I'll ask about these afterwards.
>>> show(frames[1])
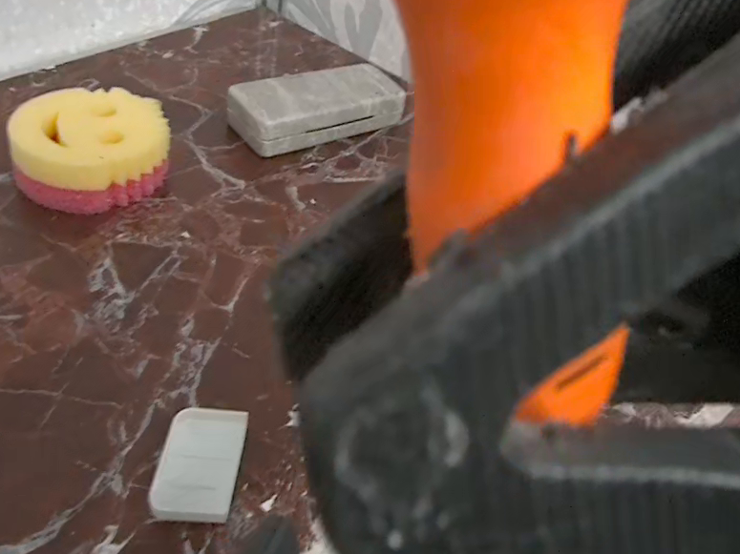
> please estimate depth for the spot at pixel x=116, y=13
27.3 inches
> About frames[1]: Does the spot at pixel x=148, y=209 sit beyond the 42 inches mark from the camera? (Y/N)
N
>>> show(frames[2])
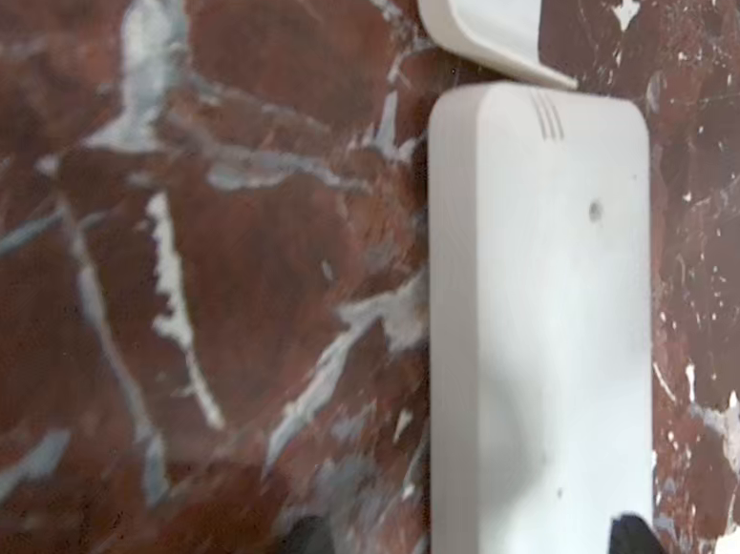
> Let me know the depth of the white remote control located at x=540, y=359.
4.3 inches
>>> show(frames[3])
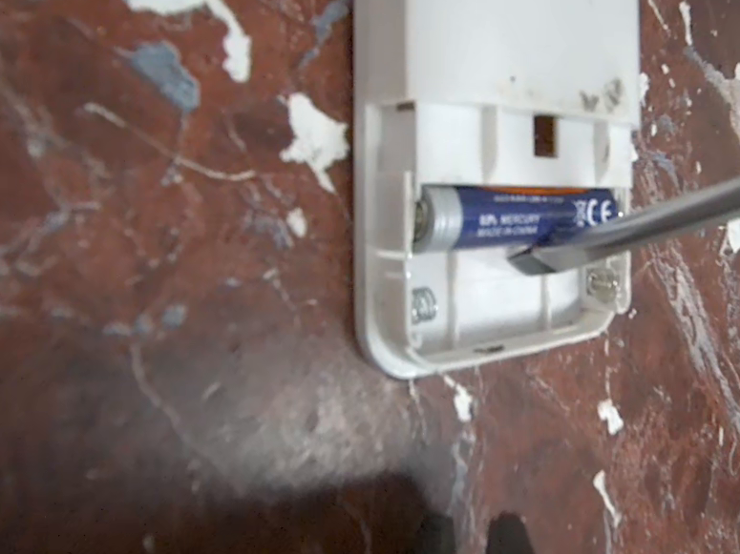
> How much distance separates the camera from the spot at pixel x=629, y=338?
5.2 inches
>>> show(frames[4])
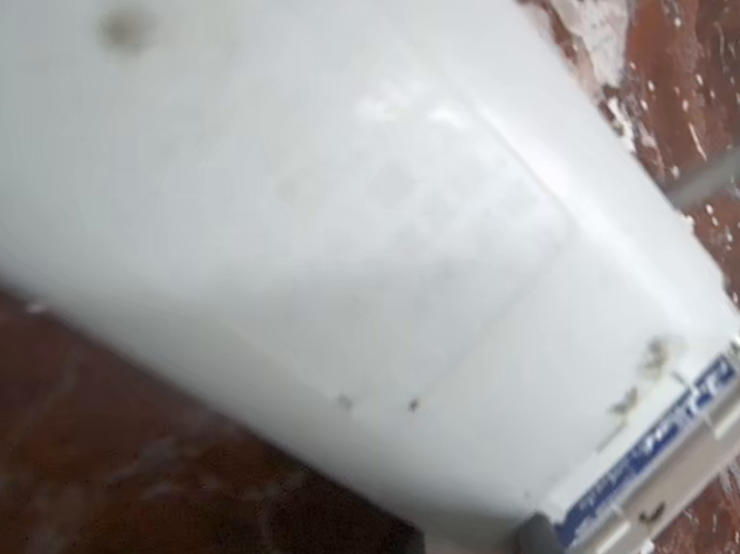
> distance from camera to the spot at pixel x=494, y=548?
3.8 inches
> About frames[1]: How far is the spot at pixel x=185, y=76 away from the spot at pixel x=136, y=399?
13.9 inches
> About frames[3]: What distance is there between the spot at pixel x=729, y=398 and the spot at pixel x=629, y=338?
1.9 inches
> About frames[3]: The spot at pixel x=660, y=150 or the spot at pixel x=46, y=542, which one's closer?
the spot at pixel x=46, y=542
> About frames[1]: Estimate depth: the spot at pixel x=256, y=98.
22.5 inches
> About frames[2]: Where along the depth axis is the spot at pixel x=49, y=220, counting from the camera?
3.3 inches
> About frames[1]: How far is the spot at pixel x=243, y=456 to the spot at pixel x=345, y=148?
12.0 inches
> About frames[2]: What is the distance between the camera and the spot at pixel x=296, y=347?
4.1 inches
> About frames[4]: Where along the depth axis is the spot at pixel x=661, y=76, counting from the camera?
5.4 inches
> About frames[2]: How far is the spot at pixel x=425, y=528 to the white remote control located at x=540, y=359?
1.5 inches
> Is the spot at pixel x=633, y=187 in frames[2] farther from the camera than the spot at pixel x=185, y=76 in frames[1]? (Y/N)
N
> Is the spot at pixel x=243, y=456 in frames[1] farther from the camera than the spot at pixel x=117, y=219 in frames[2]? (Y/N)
Y
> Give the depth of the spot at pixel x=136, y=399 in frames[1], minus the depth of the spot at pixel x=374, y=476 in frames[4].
12.0 inches
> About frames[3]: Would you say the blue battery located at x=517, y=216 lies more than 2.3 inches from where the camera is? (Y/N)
Y
